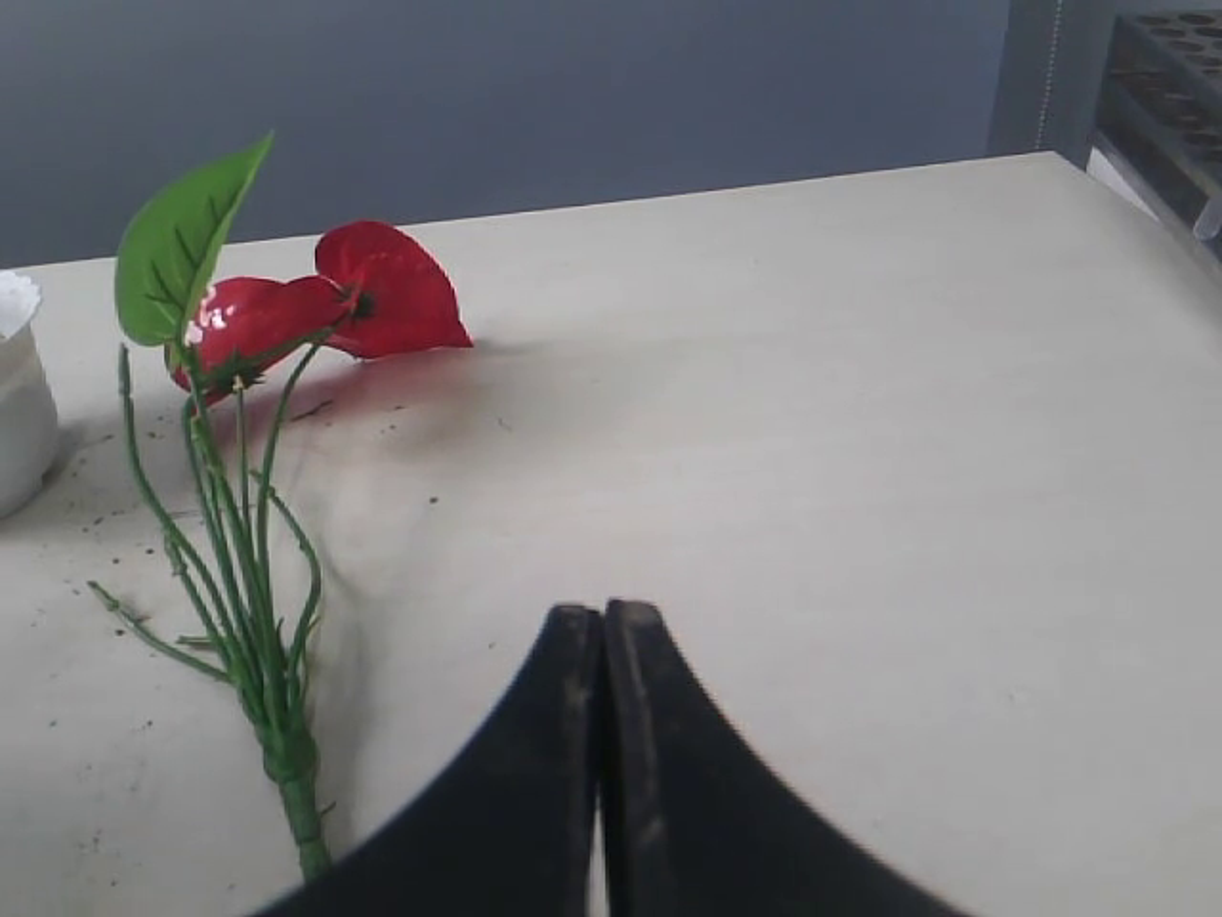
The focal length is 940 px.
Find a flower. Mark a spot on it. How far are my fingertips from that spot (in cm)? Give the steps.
Where the fingertips would meet: pixel (603, 670), depth ≈ 12.0 cm
Flower: pixel (401, 295), depth ≈ 52.0 cm
Forward = object depth - fingertip depth = 52.0 - 12.0 = 40.0 cm
Right of the fingertips ≈ -11.3 cm
Down from the fingertips ≈ -10.1 cm
Distance = √(forward² + right² + down²) = √(40.0² + (-11.3)² + (-10.1)²) = 42.8 cm
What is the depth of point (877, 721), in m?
0.327
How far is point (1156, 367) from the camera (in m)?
0.483
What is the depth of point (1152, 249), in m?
0.586
